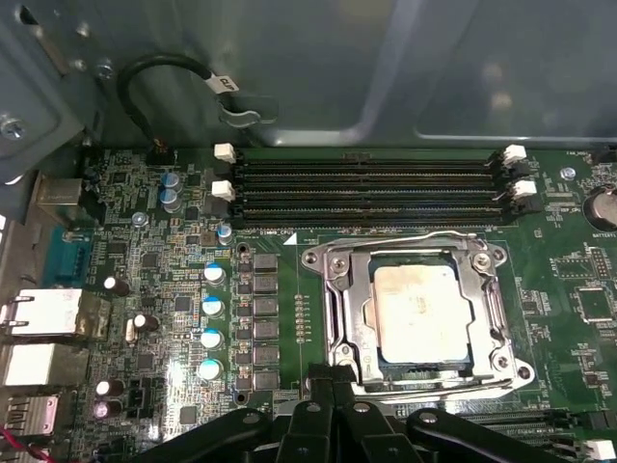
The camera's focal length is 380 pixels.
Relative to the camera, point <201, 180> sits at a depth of 19.8 centimetres.
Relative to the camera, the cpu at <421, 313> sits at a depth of 17.2 centimetres.
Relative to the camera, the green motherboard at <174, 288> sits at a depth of 17.7 centimetres.
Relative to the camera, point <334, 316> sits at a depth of 17.3 centimetres.
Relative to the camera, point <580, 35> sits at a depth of 14.8 centimetres.
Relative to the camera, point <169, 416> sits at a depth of 15.8 centimetres.
